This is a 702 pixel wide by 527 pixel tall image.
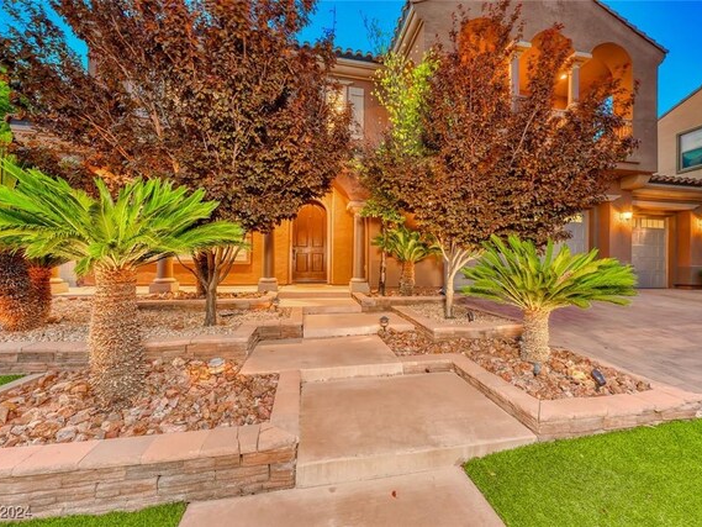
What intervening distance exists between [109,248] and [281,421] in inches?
79.5

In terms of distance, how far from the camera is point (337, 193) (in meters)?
10.2

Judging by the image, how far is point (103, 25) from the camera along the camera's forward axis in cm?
402

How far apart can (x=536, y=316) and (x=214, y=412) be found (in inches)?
145

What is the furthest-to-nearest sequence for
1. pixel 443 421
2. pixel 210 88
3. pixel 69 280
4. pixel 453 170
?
pixel 69 280, pixel 453 170, pixel 210 88, pixel 443 421

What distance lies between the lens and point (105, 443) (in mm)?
2180

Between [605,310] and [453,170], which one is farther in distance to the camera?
[605,310]

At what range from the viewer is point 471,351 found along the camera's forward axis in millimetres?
4401

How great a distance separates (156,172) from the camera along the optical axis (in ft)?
14.1

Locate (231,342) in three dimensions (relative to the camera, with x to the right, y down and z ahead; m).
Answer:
(-1.52, 1.01, 4.04)

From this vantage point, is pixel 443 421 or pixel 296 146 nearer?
pixel 443 421

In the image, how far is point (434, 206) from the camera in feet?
16.9

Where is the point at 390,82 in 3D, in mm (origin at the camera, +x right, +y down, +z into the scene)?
(974, -4419, 7677)

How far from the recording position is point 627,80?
995 cm

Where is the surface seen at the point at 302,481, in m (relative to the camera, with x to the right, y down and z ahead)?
(-0.34, 1.54, 2.23)

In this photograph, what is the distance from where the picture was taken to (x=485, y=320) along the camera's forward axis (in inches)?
218

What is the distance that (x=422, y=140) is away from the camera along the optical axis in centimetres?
598

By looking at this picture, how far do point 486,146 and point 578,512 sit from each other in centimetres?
441

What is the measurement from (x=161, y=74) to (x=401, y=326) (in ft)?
16.6

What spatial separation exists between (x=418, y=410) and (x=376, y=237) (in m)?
5.74

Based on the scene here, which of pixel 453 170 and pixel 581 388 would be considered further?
pixel 453 170

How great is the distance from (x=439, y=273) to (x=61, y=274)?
35.9 ft

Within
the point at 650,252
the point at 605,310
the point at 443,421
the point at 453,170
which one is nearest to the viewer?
the point at 443,421
